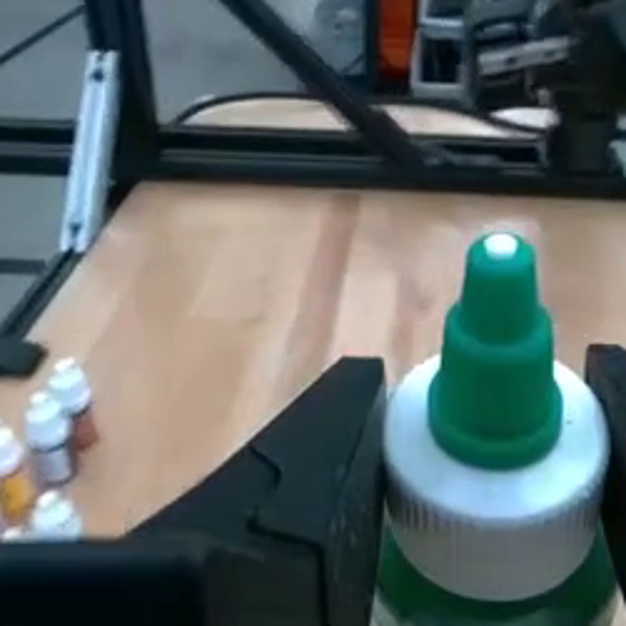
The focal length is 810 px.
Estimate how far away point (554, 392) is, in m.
0.085
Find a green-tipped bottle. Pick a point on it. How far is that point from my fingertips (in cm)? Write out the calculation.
Where the fingertips would meet: pixel (486, 375), depth ≈ 10.9 cm
Green-tipped bottle: pixel (495, 579), depth ≈ 8.5 cm
Forward = object depth − fingertip depth = 8.5 − 10.9 = -2.4 cm
Right of the fingertips ≈ -0.1 cm
Down from the fingertips ≈ 1.7 cm
Total distance = √(forward² + right² + down²) = √((-2.4)² + (-0.1)² + 1.7²) = 2.9 cm
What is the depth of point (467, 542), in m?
0.083
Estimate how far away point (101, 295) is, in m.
0.518
